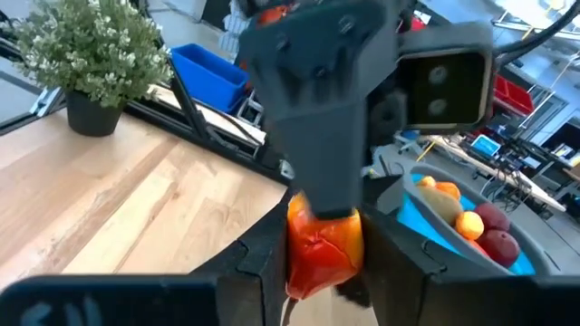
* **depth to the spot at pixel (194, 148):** 575 mm
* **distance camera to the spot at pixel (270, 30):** 110 mm
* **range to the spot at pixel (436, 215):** 306 mm
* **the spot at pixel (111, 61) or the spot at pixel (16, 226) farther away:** the spot at pixel (111, 61)
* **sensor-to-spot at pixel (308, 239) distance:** 84 mm
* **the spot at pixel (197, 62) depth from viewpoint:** 2405 mm
